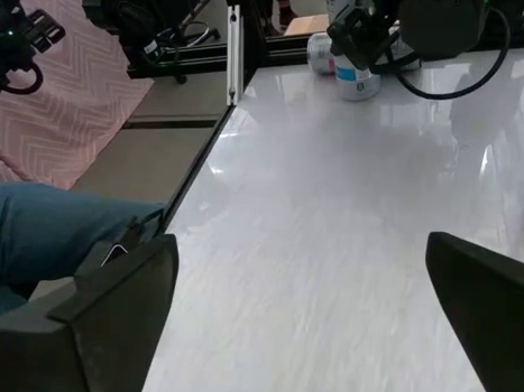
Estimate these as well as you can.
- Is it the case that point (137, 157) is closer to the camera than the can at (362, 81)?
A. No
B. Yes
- A
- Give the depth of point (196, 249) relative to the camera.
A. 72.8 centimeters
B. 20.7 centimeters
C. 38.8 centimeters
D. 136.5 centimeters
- C
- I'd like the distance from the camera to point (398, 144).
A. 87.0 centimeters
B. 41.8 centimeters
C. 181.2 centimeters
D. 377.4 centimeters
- B
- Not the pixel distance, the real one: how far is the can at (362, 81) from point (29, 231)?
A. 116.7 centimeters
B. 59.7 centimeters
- B
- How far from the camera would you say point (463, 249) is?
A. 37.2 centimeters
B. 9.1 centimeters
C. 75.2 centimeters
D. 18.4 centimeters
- B
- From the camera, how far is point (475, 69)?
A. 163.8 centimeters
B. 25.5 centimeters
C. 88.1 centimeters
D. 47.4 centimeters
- D
